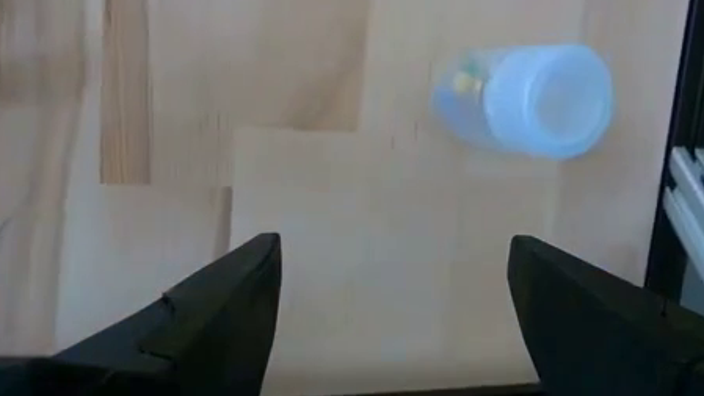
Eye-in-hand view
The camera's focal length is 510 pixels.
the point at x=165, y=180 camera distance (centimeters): 19.5
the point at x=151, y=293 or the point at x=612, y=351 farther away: point at x=151, y=293
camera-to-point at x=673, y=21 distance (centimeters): 23.2
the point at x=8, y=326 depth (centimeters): 19.4
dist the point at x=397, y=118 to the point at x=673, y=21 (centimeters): 14.4
